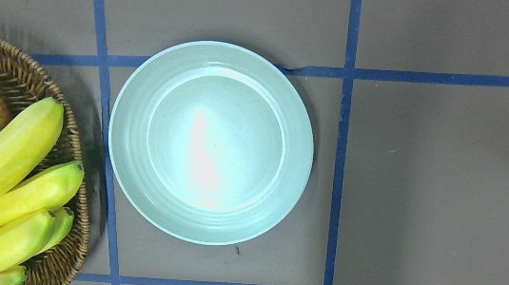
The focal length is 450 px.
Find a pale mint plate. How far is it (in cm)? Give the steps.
Location: (211, 144)
Edge pixels: (118, 96), (303, 189)
Apparent span = √((303 − 118)² + (189 − 96)²) = 207 px
Physical span ≈ 19.6 cm
Depth = focal length × physical span ÷ apparent span = 450 × 19.6 ÷ 207 = 42.6 cm
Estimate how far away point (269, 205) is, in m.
0.454
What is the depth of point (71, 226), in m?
0.453
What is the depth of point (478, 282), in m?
0.490
